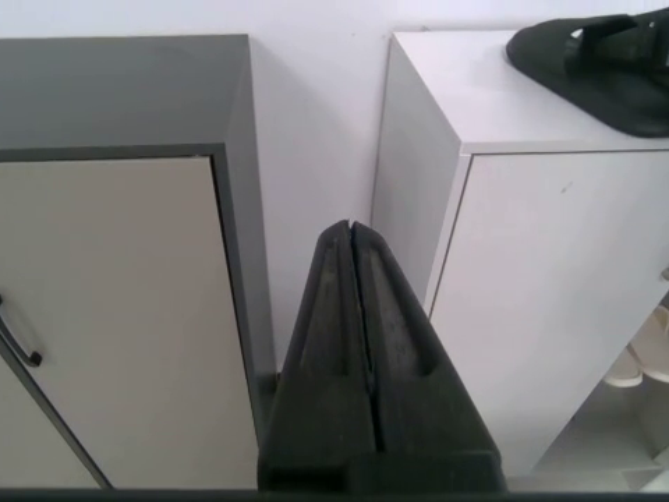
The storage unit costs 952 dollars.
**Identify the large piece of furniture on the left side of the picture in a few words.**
A grey cabinet

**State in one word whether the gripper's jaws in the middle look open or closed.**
Closed

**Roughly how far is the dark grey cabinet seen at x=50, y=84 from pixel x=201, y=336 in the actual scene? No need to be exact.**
0.28 meters.

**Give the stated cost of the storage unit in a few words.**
952 dollars

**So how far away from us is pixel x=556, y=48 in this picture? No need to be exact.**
0.41 meters.

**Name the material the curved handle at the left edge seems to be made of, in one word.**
Metal

